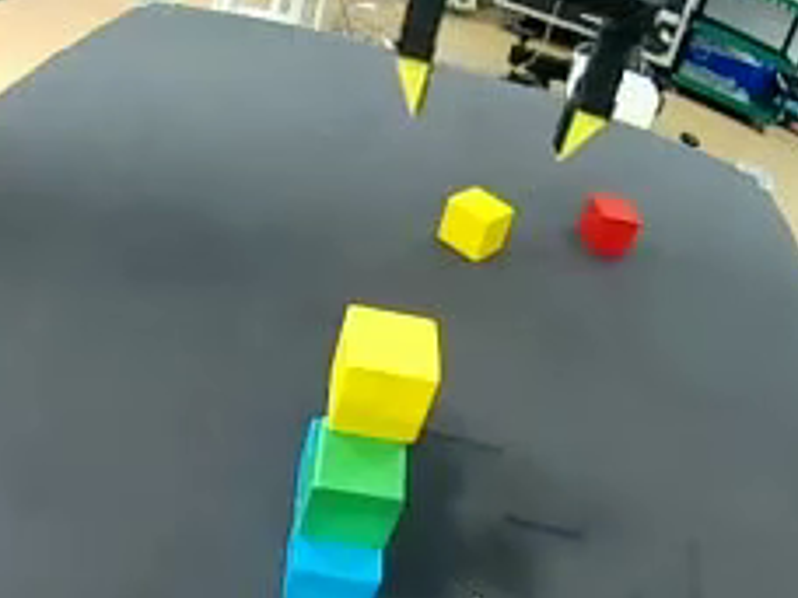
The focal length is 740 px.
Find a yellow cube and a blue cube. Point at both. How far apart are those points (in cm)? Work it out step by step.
Yellow cube: at (386, 354), depth ≈ 23.1 cm
Blue cube: at (334, 582), depth ≈ 24.5 cm
Gap in the image plane ≈ 7.8 cm
Depth gap = 24.5 - 23.1 = 1.4 cm
Distance = √(gap in the image plane² + depth gap²) = √(7.8² + 1.4²) = 7.9 cm
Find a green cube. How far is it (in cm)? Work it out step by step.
Pixel: (348, 477)
Opposite edges: (337, 542), (363, 437)
Span in the image = √((363 - 337)² + (542 - 437)²) = 108 px
Physical span ≈ 3.6 cm
Depth = focal length · physical span / span in the image = 740 · 3.6 / 108 = 24.7 cm
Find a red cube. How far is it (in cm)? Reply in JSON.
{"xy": [603, 225], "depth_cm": 46.8}
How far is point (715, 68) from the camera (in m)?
3.00
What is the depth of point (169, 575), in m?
0.26
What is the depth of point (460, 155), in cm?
54.1
